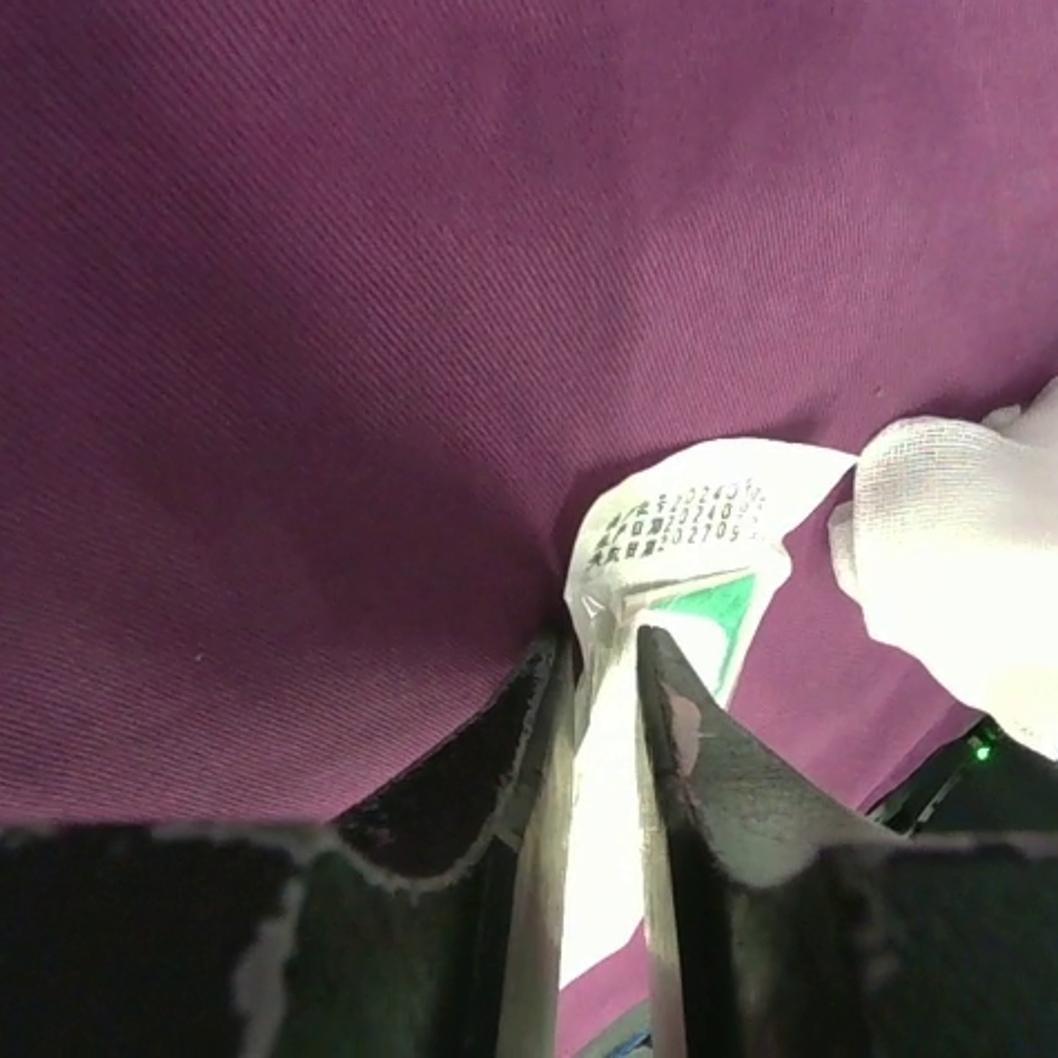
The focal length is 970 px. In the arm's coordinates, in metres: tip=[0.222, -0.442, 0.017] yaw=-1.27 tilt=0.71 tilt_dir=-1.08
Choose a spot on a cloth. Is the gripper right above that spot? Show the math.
Cloth: at (199, 299)
Where the gripper would land: (590, 637)
Gap right in the picture ≈ -0.041 m
Gap up in the picture ≈ 0.076 m
Picture right, in the arm's axes = (cos(yaw), sin(yaw)) = (cos(-1.27), sin(-1.27)) = (0.296, -0.955)
Picture up, in the arm's axes = (-sin(yaw), cos(yaw)) = (0.955, 0.296)
Move = gap right × picture right + gap up × picture up = -0.041 × (0.296, -0.955) + 0.076 × (0.955, 0.296) = (0.060, 0.062) m
New position = tip + move = (0.222, -0.442) + (0.060, 0.062) = (0.282, -0.380) m
Distance to move = √(0.060² + 0.062²) = 0.086 m
Lined up (within 0.02 m)? 0.086 ≥ 0.02, so no
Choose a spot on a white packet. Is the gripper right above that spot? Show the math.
White packet: at (678, 555)
Where the gripper would land: (590, 637)
Gap right in the picture ≈ 0.015 m
Gap up in the picture ≈ 0.009 m
Picture right, in the arm's axes = (cos(yaw), sin(yaw)) = (cos(-1.27), sin(-1.27)) = (0.296, -0.955)
Picture up, in the arm's axes = (-sin(yaw), cos(yaw)) = (0.955, 0.296)
Move = gap right × picture right + gap up × picture up = 0.015 × (0.296, -0.955) + 0.009 × (0.955, 0.296) = (0.013, -0.012) m
New position = tip + move = (0.222, -0.442) + (0.013, -0.012) = (0.235, -0.454) m
Distance to move = √(0.013² + (-0.012)²) = 0.018 m
Lined up (within 0.02 m)? 0.018 < 0.02, so yes
